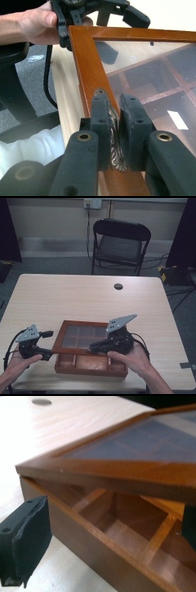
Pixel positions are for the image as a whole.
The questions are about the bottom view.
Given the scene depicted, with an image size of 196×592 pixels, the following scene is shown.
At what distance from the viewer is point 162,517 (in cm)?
16.2

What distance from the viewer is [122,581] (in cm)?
13.4

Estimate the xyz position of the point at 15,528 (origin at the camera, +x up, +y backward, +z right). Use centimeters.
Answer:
(-1.3, -6.5, -3.1)

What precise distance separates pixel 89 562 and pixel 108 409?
0.437 metres

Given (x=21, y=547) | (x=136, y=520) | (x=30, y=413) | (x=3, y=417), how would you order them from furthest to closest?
(x=30, y=413), (x=3, y=417), (x=136, y=520), (x=21, y=547)

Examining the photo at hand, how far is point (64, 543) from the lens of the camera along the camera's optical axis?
17.2 cm

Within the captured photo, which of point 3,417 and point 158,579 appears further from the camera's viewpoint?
point 3,417

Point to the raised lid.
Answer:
(154, 473)

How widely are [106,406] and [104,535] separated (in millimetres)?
462

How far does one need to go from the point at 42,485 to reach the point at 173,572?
0.146 meters

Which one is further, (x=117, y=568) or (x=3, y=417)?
(x=3, y=417)

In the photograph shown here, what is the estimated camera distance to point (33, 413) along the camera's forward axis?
39.6 centimetres

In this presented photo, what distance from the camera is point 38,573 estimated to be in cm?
15.4

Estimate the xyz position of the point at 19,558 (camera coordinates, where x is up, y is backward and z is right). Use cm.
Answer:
(-2.4, -6.4, -2.9)

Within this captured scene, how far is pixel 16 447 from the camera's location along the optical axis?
0.287m

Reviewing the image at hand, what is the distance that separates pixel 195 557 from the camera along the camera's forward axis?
16.5cm

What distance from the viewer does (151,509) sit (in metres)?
0.167
